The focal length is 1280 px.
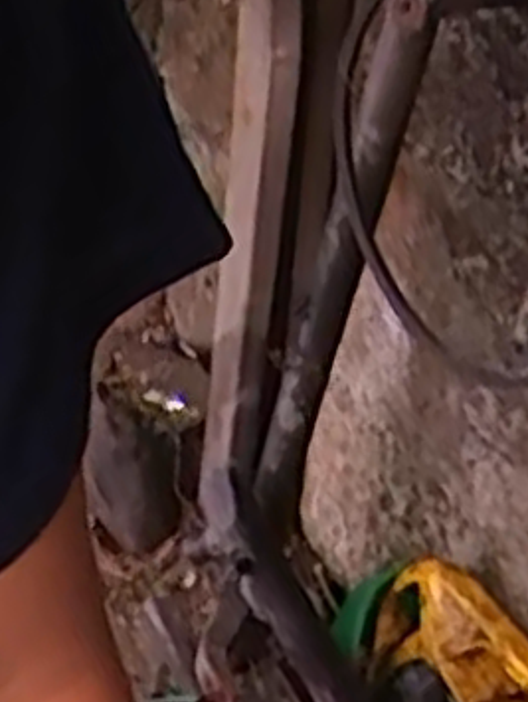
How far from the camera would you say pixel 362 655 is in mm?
1288

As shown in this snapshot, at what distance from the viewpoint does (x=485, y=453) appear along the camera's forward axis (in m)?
1.226

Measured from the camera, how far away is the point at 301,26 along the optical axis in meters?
1.225

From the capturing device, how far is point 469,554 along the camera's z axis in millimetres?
1292

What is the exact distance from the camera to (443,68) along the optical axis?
1142 mm

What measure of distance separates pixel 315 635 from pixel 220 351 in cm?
36.0

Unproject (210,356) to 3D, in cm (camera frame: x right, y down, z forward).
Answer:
(-6.4, 0.7, 152.7)

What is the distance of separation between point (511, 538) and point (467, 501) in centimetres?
6.3

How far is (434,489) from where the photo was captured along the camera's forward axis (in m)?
1.319

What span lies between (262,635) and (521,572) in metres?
0.292

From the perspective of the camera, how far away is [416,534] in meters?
1.367

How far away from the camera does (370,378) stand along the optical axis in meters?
1.361

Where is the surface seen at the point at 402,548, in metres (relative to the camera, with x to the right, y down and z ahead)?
(0.146, 0.210, 1.388)

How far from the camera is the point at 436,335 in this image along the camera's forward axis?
1.229m

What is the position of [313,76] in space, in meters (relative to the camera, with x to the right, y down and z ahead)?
(0.048, -0.270, 1.261)
